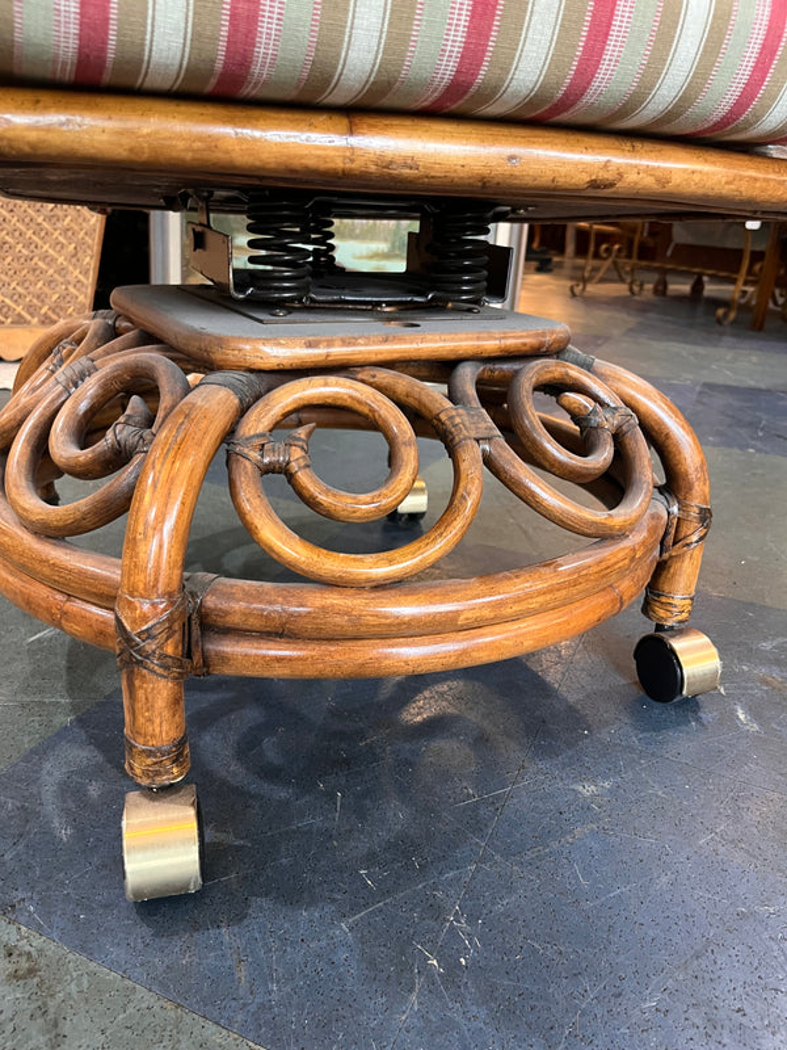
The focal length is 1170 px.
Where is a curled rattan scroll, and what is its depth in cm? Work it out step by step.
Location: (337, 503)
Edge pixels: (230, 463), (479, 490)
Size in the image = √((479 − 230)² + (490 − 463)²) = 250 px
Physical size ≈ 14.6 cm
Depth = focal length × physical size ÷ size in the image = 1170 × 14.6 ÷ 250 = 68.3 cm
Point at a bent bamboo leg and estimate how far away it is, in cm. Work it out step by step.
Location: (163, 586)
Edge pixels: (139, 782), (194, 389)
Size in the image = √((194 − 139)² + (782 − 389)²) = 397 px
Physical size ≈ 22.2 cm
Depth = focal length × physical size ÷ size in the image = 1170 × 22.2 ÷ 397 = 65.4 cm
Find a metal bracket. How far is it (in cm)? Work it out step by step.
Location: (214, 259)
Edge pixels: (193, 223), (239, 299)
Size in the image = √((239 − 193)² + (299 − 223)²) = 89 px
Physical size ≈ 6.4 cm
Depth = focal length × physical size ÷ size in the image = 1170 × 6.4 ÷ 89 = 84.1 cm
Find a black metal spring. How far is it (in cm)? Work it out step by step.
Location: (280, 248)
Edge pixels: (273, 200), (287, 302)
Size in the image = √((287 − 273)² + (302 − 200)²) = 103 px
Physical size ≈ 7.1 cm
Depth = focal length × physical size ÷ size in the image = 1170 × 7.1 ÷ 103 = 80.7 cm
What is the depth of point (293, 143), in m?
0.603
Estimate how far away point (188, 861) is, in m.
0.667
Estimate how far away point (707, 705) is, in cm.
89.4
